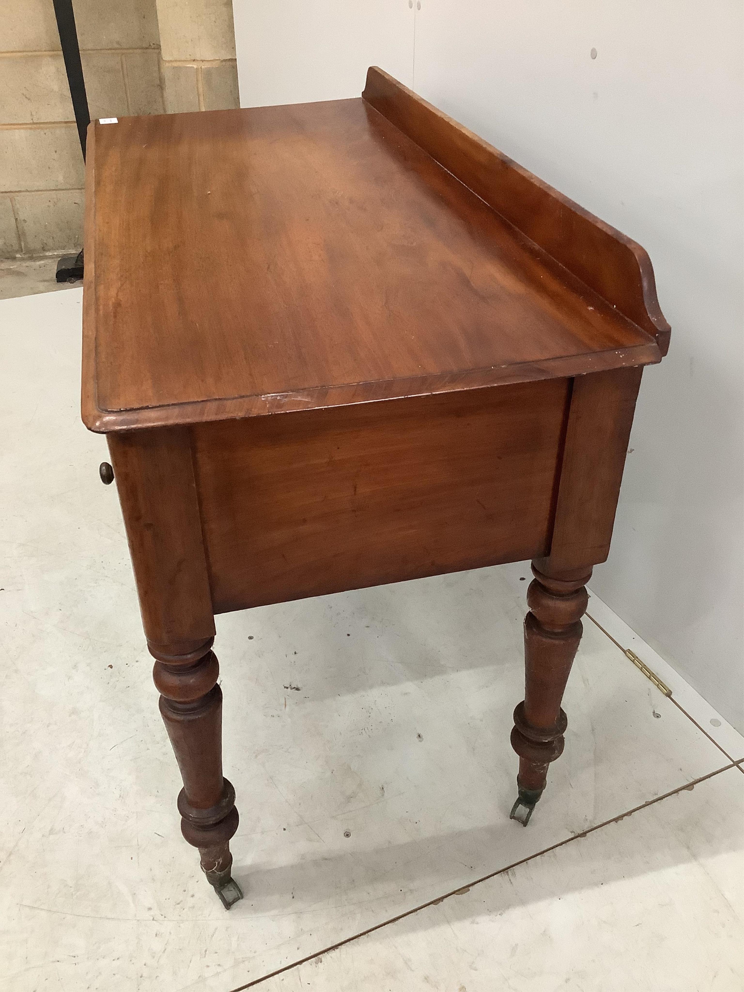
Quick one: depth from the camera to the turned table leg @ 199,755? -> roughly 163 cm
